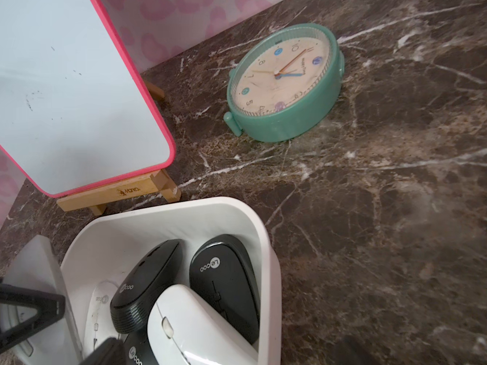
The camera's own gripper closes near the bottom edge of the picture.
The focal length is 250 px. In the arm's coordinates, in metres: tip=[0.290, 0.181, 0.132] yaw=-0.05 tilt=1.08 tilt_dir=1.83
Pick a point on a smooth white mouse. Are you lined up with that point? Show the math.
Smooth white mouse: pixel (207, 358)
Going straight down, the gripper lands at: (305, 361)
Offset right in the image ≈ -0.055 m
Offset up in the image ≈ 0.000 m
Image right, in the arm's axes = (cos(yaw), sin(yaw)) = (cos(-0.05), sin(-0.05)) = (0.999, -0.050)
Image up, in the arm's axes = (-sin(yaw), cos(yaw)) = (0.050, 0.999)
Move = offset right * image right + offset up * image up = -0.055 * (0.999, -0.050) + 0.000 * (0.050, 0.999) = (-0.055, 0.003) m
Goal = tip + move = (0.290, 0.181) + (-0.055, 0.003) = (0.235, 0.184) m
Length of the move = sqrt((-0.055)^2 + 0.003^2) = 0.055 m
Lined up (within 0.02 m)? 0.055 >= 0.02, so no
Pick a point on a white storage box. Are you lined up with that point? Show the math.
White storage box: pixel (119, 237)
Going straight down, the gripper lands at: (305, 361)
Offset right in the image ≈ -0.191 m
Offset up in the image ≈ 0.119 m
Image right, in the arm's axes = (cos(yaw), sin(yaw)) = (cos(-0.05), sin(-0.05)) = (0.999, -0.050)
Image up, in the arm's axes = (-sin(yaw), cos(yaw)) = (0.050, 0.999)
Move = offset right * image right + offset up * image up = -0.191 * (0.999, -0.050) + 0.119 * (0.050, 0.999) = (-0.185, 0.128) m
Goal = tip + move = (0.290, 0.181) + (-0.185, 0.128) = (0.105, 0.309) m
Length of the move = sqrt((-0.185)^2 + 0.128^2) = 0.225 m
Lined up (within 0.02 m)? 0.225 >= 0.02, so no
